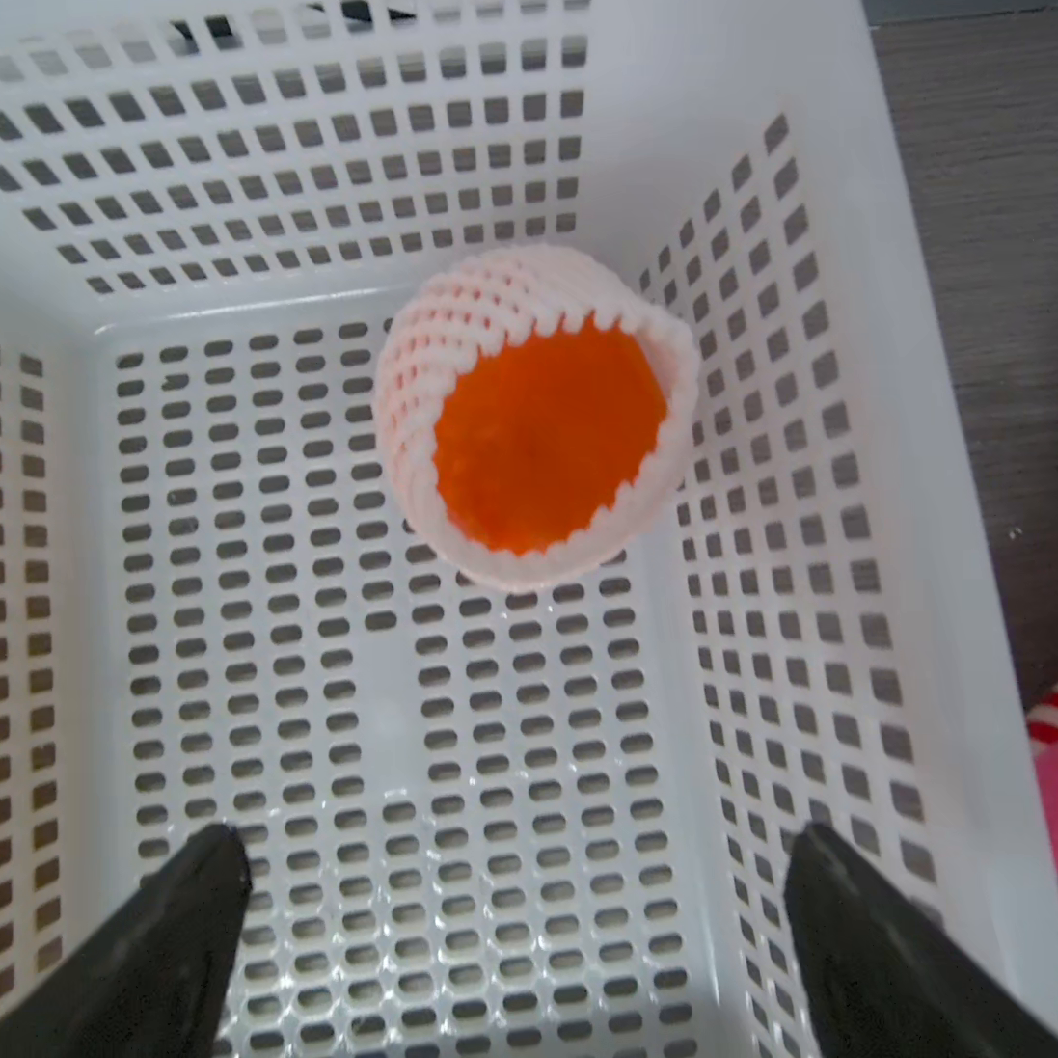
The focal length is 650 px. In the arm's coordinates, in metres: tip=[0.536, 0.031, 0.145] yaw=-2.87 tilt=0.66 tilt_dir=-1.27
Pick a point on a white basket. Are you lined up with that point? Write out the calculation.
White basket: pixel (235, 152)
Where the gripper would land if lowered vertically: (538, 724)
Gap right in the picture ~ -0.083 m
Gap up in the picture ~ 0.149 m
Picture right, in the arm's axes = (cos(yaw), sin(yaw)) = (cos(-2.87), sin(-2.87)) = (-0.963, -0.268)
Picture up, in the arm's axes = (-sin(yaw), cos(yaw)) = (0.268, -0.963)
Move = gap right * picture right + gap up * picture up = -0.083 * (-0.963, -0.268) + 0.149 * (0.268, -0.963) = (0.120, -0.121) m
New position = tip + move = (0.536, 0.031) + (0.120, -0.121) = (0.656, -0.090) m
Length of the move = sqrt(0.120**2 + (-0.121)**2) = 0.170 m
Lined up (within 0.02 m)? 0.170 >= 0.02, so no
